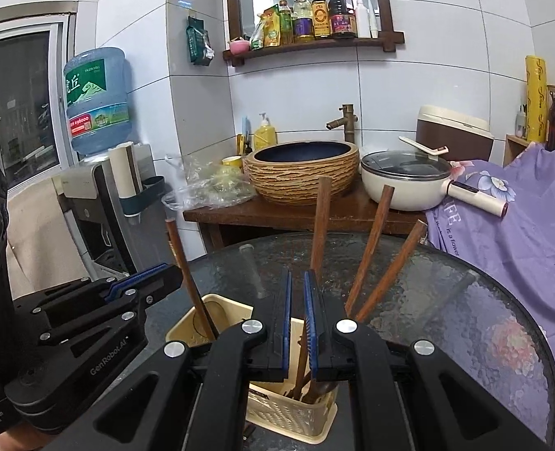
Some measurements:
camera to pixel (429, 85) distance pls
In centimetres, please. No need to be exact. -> about 77 centimetres
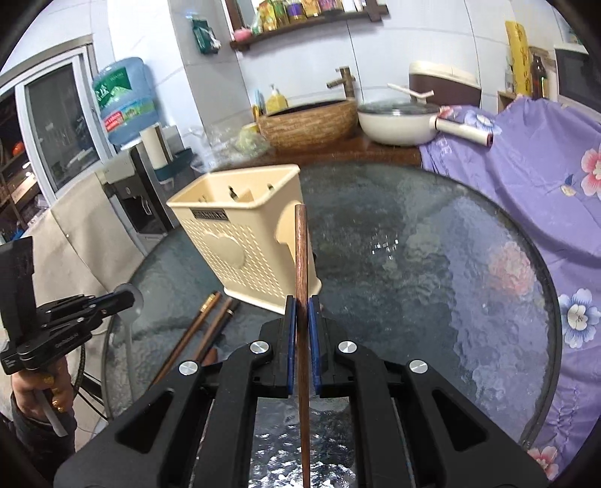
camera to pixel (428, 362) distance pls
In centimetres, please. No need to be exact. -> about 18 centimetres
